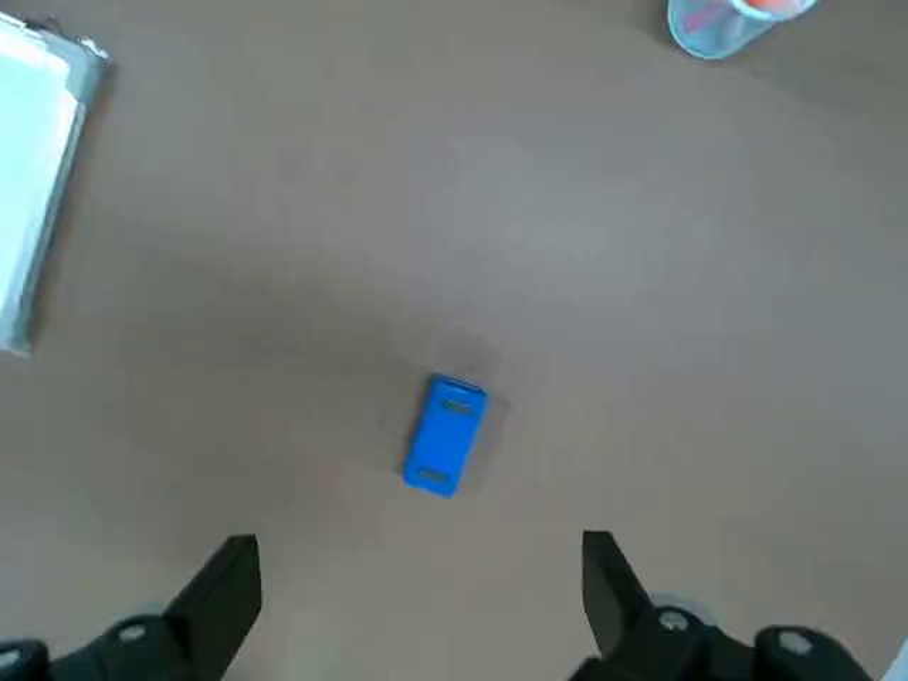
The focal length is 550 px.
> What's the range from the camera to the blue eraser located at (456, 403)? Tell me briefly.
From the viewpoint of this photo, the blue eraser located at (456, 403) is 20.4 inches away.
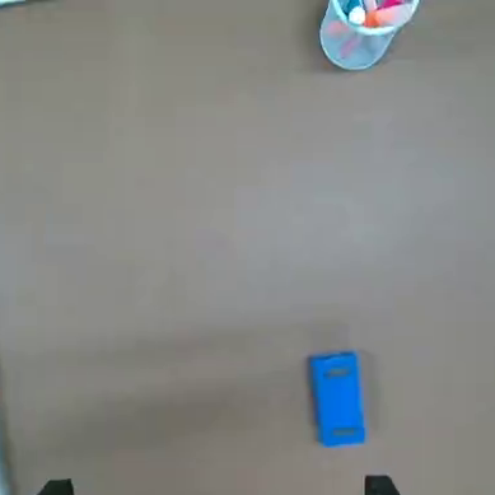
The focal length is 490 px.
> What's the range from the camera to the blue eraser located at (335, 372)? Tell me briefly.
From the viewpoint of this photo, the blue eraser located at (335, 372) is 22.9 inches away.
